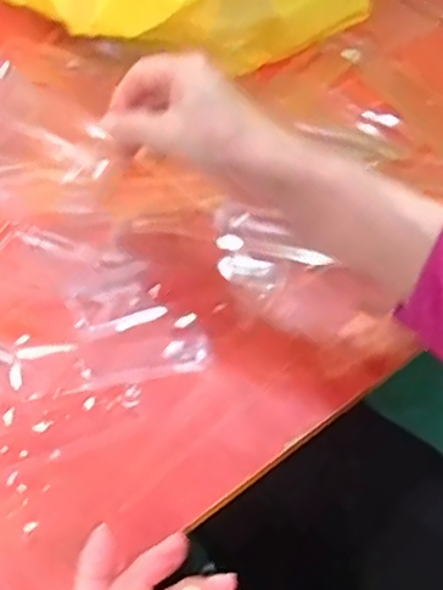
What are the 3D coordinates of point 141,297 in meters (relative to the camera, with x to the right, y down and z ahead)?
(-0.061, 0.003, 0.513)

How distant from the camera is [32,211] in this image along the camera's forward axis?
547 millimetres

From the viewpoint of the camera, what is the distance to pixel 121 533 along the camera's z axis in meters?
0.397

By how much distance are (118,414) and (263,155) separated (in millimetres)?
188

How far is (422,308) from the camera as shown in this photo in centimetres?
44.0

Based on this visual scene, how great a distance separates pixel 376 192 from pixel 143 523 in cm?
24.1

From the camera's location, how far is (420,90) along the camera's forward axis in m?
0.690

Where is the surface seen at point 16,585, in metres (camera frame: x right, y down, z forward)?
(-0.119, 0.170, 0.374)

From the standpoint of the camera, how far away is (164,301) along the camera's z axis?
51.0cm

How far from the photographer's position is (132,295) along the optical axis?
512 mm

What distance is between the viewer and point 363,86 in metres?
0.692

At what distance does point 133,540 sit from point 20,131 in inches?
14.16

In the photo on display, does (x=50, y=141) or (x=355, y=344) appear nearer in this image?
(x=355, y=344)

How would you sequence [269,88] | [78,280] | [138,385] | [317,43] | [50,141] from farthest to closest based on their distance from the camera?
[317,43]
[269,88]
[50,141]
[78,280]
[138,385]

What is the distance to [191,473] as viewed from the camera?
0.430 metres

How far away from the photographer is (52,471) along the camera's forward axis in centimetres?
41.7

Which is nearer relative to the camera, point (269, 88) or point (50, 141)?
point (50, 141)

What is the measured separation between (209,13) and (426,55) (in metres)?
0.220

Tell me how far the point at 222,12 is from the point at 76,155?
18.8cm

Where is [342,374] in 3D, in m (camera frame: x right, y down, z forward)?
(0.078, 0.055, 0.478)

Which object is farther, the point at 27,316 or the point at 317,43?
the point at 317,43

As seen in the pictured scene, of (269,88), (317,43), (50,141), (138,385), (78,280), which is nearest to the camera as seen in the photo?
(138,385)

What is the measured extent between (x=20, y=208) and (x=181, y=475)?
0.849ft
